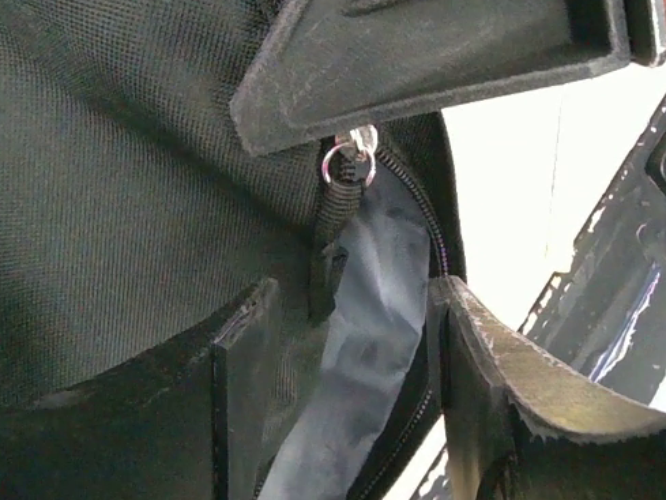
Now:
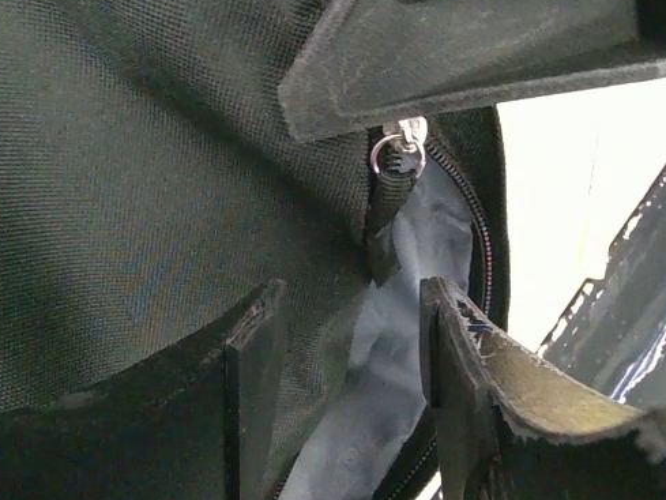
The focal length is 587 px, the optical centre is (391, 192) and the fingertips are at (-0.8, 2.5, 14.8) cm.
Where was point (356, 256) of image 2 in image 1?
[317, 263]
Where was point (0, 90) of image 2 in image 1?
out of view
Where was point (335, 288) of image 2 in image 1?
[299, 294]
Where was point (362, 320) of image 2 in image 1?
[331, 323]
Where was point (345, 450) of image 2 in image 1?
[319, 451]
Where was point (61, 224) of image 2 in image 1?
[25, 243]
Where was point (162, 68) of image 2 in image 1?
[115, 89]
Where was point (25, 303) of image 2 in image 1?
out of view
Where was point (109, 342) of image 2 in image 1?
[81, 360]
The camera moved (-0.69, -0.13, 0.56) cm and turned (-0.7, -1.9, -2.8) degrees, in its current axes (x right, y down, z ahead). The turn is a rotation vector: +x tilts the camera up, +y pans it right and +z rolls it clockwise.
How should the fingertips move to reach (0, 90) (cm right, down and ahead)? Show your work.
In image 1: out of view, so can't triangulate
Estimated depth: about 13.4 cm
Right of the camera = (x - centre x) * depth / focal length = (0 - 391) * 13.4 / 587 = -8.9 cm
Down from the camera = (y - centre y) * depth / focal length = (90 - 192) * 13.4 / 587 = -2.3 cm
From the fingertips = (right, down, depth) - fingertips = (-8.9, -2.3, 13.4) - (-0.8, 2.5, 14.8) = (-8.1, -4.8, -1.4) cm
Would closing now pinch that exact spot? no
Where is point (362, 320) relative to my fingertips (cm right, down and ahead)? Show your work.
In image 1: (331, 323)
Lens distortion: small, but the shift is too small to rely on once the turn is undone
Estimated depth: about 19.5 cm
Right of the camera = (x - centre x) * depth / focal length = (362 - 391) * 19.5 / 587 = -1.0 cm
Down from the camera = (y - centre y) * depth / focal length = (320 - 192) * 19.5 / 587 = 4.3 cm
From the fingertips = (right, down, depth) - fingertips = (-1.0, 4.3, 19.5) - (-0.8, 2.5, 14.8) = (-0.2, 1.8, 4.7) cm
Would closing now pinch that exact spot? no
